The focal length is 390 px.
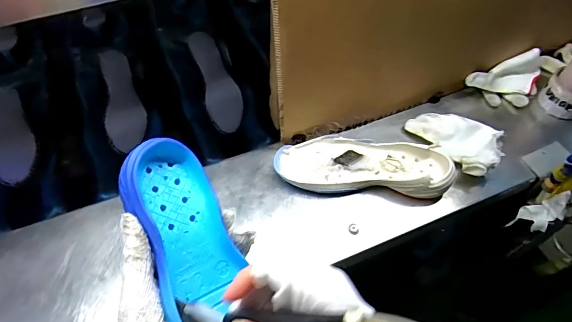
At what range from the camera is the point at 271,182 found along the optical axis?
2.176 feet

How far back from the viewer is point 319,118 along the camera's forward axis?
2.262 ft

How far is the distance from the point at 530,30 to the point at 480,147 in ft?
1.076

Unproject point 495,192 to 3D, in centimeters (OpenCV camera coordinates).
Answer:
(35.2, 5.2, 65.7)

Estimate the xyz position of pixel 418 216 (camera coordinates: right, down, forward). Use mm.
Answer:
(215, 89, 632)

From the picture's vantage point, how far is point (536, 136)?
0.804 meters

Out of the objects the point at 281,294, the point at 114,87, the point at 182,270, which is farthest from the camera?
the point at 114,87

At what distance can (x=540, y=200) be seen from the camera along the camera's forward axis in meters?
0.703

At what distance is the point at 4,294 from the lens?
0.555 meters

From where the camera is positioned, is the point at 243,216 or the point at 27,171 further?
the point at 27,171

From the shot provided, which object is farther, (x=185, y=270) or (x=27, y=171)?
(x=27, y=171)

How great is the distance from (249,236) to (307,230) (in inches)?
9.47

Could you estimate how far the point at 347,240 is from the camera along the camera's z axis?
604mm

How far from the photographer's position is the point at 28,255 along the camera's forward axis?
0.588 m

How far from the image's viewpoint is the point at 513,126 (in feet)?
2.749

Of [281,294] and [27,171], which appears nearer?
[281,294]

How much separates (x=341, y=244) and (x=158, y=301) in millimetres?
334

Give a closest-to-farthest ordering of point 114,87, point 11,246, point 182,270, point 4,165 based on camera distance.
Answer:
1. point 182,270
2. point 11,246
3. point 4,165
4. point 114,87

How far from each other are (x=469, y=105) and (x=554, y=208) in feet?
0.795

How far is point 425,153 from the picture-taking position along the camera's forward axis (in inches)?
26.09

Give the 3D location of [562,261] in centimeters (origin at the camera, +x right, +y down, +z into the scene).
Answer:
(59.3, 21.6, 83.8)

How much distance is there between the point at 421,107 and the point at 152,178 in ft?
1.874

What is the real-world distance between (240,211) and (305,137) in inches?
6.95
